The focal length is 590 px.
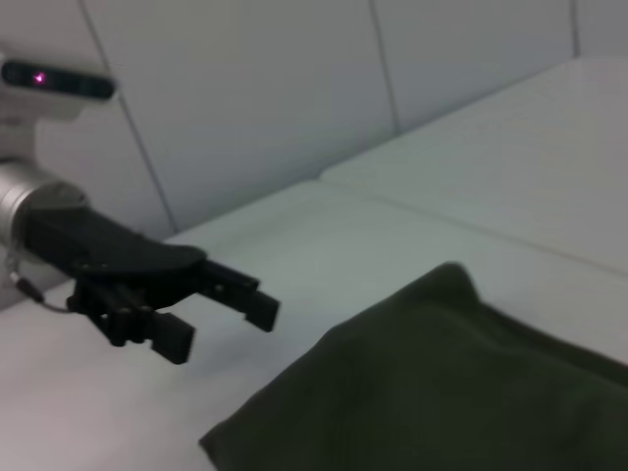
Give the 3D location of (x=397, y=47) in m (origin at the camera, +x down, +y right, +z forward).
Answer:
(-0.286, 0.118, 0.903)

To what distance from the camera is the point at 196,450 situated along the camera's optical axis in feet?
1.30

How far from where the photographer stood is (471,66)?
977 millimetres

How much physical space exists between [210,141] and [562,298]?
1.714 feet

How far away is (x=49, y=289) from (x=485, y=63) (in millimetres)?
742

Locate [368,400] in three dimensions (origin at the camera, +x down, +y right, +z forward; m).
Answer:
(0.109, 0.032, 0.398)

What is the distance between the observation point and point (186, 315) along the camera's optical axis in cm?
56.8

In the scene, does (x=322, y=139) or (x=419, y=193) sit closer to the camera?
(x=419, y=193)

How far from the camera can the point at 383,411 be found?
1.268ft

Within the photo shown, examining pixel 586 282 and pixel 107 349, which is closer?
pixel 586 282

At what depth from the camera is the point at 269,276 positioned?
59.7 cm

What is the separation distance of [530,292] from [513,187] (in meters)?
0.21

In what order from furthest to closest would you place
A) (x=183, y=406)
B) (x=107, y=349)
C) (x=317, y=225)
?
(x=317, y=225) → (x=107, y=349) → (x=183, y=406)

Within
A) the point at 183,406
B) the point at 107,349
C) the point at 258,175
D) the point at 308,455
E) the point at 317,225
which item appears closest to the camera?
the point at 308,455

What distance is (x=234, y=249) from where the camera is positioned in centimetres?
67.9

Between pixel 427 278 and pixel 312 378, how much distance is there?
14.1 centimetres

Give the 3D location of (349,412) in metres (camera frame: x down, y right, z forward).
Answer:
(0.115, 0.020, 0.392)

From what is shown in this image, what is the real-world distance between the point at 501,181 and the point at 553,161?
0.07 m

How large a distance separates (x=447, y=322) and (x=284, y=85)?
495 millimetres

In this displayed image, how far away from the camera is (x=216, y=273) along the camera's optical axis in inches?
16.09

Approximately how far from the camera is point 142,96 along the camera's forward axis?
0.75 metres

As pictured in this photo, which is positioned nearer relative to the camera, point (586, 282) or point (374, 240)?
point (586, 282)

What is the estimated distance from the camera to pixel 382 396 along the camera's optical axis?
0.40 m
